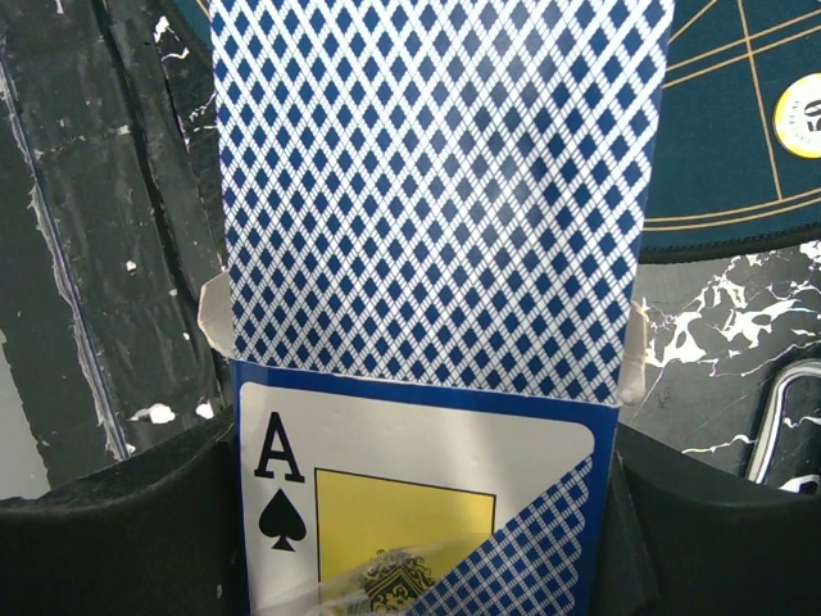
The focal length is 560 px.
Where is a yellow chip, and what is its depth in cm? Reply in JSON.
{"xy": [820, 108], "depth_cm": 27.0}
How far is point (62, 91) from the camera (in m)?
0.316
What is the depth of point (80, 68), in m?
0.314
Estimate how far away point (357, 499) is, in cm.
9.1
